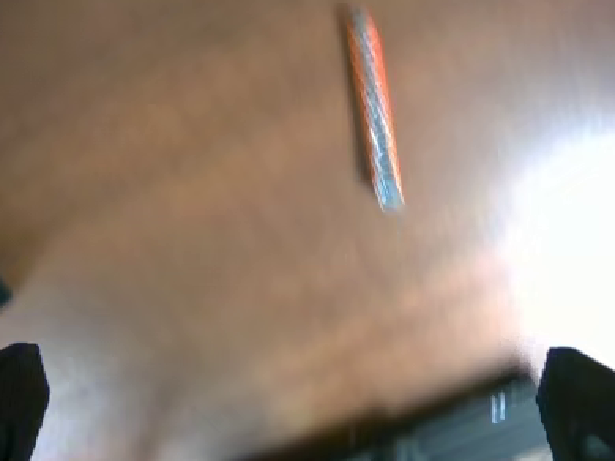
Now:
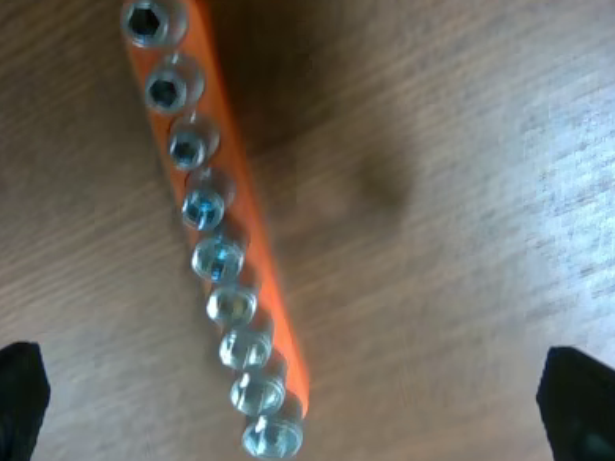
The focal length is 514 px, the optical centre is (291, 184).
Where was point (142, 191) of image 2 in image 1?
[341, 91]
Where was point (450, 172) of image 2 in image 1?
[457, 83]
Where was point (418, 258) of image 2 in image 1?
[446, 120]
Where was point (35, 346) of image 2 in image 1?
on the gripper
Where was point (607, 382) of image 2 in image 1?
on the gripper
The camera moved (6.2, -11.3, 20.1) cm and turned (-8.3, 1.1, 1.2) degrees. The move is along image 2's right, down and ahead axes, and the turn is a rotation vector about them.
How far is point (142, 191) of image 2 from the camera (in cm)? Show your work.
Same point in image 1: (341, 91)
Lens distortion: small
Corrected for the turn = (341, 91) rotated by (8.3, -1.1, -1.2) degrees = (330, 11)
Parallax in x = 330 - 142 = 188 px
Pixels from centre = 330 - 291 = 39 px
Depth = (focal length * move right - pixels from centre * move ahead) / parallax = (514 * 6.2 - 39 * 20.1) / 188 = (3186.8 - 783.9) / 188 = 2402.9 / 188 = 12.8 cm
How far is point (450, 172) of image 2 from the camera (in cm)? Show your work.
Same point in image 1: (457, 83)
Lens distortion: small
Corrected for the turn = (457, 83) rotated by (8.3, -1.1, -1.2) degrees = (450, 0)
Parallax in y = 0 - 172 = -172 px
Pixels from centre = 0 - 184 = -184 px
Depth = (focal length * move down - pixels from centre * move ahead) / parallax = (514 * (-11.3) - (-184) * 20.1) / (-172) = (-5808.2 - (-3698.4)) / (-172) = -2109.8 / (-172) = 12.3 cm
